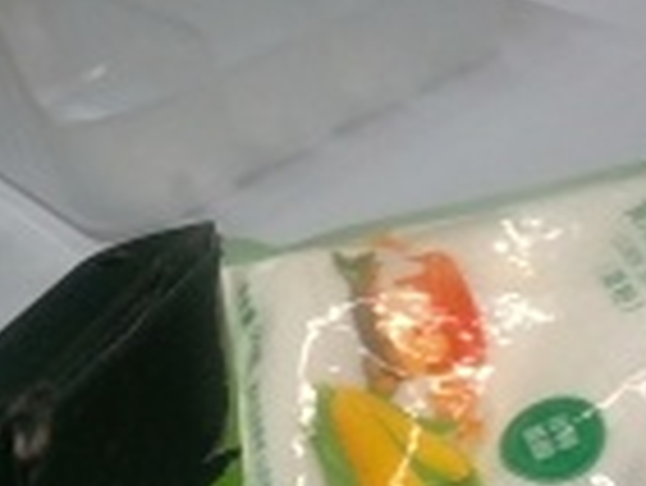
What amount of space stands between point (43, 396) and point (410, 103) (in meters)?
0.37

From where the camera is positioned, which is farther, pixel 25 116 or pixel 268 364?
pixel 25 116

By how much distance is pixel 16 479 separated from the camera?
2.66 inches

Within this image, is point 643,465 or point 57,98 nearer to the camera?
point 643,465

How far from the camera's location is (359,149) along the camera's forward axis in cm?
40.4

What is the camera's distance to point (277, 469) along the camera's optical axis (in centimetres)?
24.0

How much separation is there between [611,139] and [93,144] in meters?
0.19

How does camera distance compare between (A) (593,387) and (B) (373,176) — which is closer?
(A) (593,387)

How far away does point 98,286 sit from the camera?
0.283 ft

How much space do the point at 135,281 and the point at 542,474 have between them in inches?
6.30

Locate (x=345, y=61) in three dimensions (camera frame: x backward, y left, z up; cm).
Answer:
(-39.1, -1.0, 7.0)

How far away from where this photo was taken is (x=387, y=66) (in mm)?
410

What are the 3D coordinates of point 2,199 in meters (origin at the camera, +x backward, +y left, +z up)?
(-0.403, 0.117, 0.017)

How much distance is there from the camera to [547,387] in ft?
0.80

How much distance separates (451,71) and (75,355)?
381 mm

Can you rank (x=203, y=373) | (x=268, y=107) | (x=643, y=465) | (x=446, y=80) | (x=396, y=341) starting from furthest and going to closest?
1. (x=446, y=80)
2. (x=268, y=107)
3. (x=396, y=341)
4. (x=643, y=465)
5. (x=203, y=373)

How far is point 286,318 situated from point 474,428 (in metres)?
0.06

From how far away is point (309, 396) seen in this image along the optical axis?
254mm

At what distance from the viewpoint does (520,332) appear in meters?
0.26

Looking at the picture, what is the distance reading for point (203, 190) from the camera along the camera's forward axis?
1.235 ft

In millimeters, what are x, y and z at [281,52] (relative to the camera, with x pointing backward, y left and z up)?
(-368, 13, 69)

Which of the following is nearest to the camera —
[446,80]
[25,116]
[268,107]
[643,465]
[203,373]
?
[203,373]
